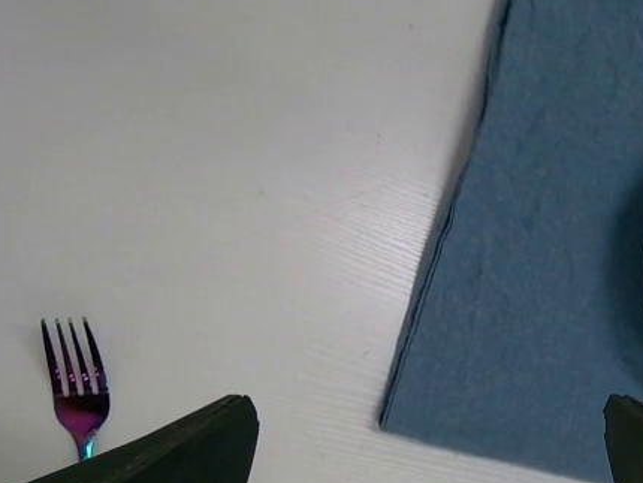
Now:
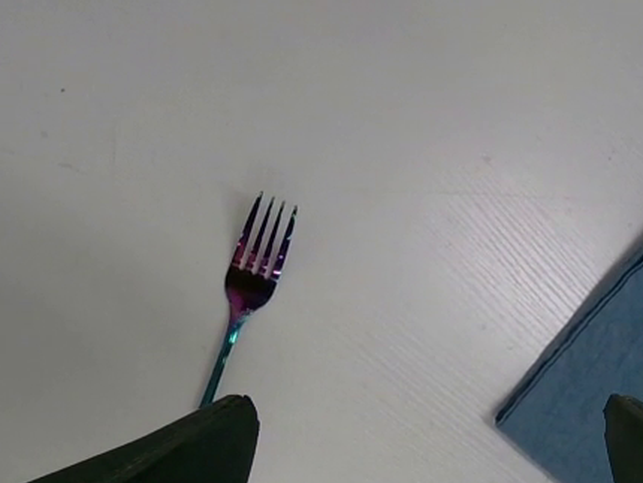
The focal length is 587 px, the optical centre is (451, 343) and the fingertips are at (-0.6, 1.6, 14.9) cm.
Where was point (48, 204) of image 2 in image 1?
out of view
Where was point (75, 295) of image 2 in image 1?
out of view
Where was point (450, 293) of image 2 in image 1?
[283, 329]
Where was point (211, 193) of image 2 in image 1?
[5, 338]
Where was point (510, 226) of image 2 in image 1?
[312, 245]
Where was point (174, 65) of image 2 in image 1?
out of view
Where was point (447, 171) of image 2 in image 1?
[228, 220]
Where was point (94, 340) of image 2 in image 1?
out of view
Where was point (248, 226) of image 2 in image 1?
[50, 354]
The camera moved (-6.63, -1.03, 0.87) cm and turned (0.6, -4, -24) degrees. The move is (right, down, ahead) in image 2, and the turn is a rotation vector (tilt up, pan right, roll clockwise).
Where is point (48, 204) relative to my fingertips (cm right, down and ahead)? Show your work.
In image 1: out of view, so can't triangulate
Depth by eye ≈ 29.3 cm
Right of the camera ≈ -20.4 cm
Down from the camera ≈ -7.1 cm
Offset = (right, down, depth) − fingertips = (-20.4, -7.1, 29.3) − (-0.6, 1.6, 14.9) = (-19.8, -8.7, 14.4) cm
If I closed now, would that point be between the fingertips? no
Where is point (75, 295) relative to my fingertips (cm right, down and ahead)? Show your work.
In image 1: out of view, so can't triangulate
Depth by eye ≈ 30.2 cm
Right of the camera ≈ -19.6 cm
Down from the camera ≈ -2.5 cm
Offset = (right, down, depth) − fingertips = (-19.6, -2.5, 30.2) − (-0.6, 1.6, 14.9) = (-19.0, -4.1, 15.3) cm
If I closed now, would that point be between the fingertips? no
